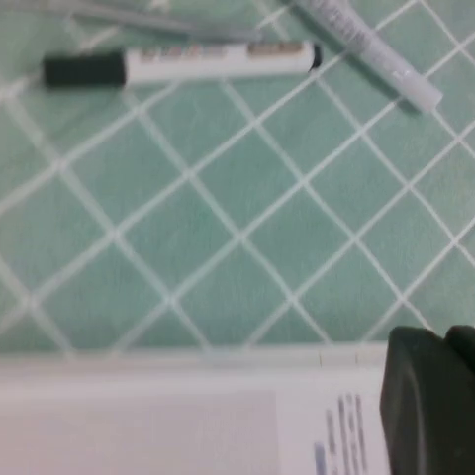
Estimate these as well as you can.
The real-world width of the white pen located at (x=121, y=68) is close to 1.5 centimetres.
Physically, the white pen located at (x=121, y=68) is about 13.6 centimetres in length.
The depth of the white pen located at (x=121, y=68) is 27.2 centimetres.
